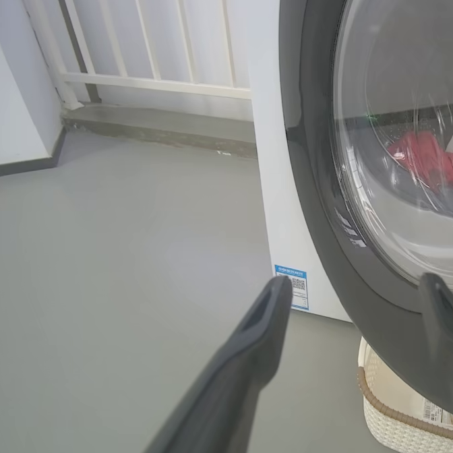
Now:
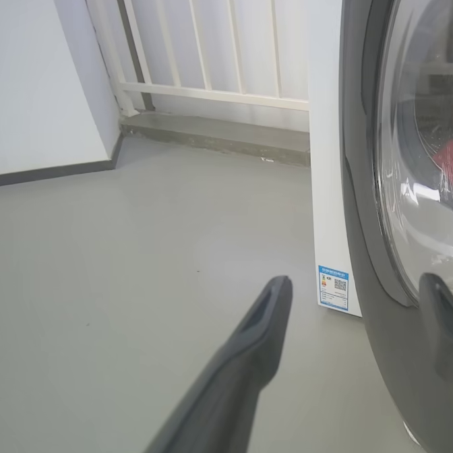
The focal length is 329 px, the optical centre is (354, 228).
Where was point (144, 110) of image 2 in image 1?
[89, 103]
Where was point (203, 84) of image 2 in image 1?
[151, 74]
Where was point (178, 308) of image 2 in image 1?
[127, 316]
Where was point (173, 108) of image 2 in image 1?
[121, 99]
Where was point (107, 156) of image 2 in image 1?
[47, 153]
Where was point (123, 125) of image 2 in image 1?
[66, 118]
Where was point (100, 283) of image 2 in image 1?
[41, 292]
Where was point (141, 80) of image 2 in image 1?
[83, 70]
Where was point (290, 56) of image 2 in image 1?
[244, 43]
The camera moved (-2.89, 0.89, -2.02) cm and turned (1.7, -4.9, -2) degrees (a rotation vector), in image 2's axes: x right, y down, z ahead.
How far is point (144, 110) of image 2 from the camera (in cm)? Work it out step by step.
Same point in image 1: (89, 103)
Lens distortion: too large to triangulate
Depth by eye ≈ 152.8 cm
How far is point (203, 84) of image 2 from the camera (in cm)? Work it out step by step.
Same point in image 1: (151, 74)
Lens distortion: too large to triangulate
Depth by eye ≈ 133.0 cm
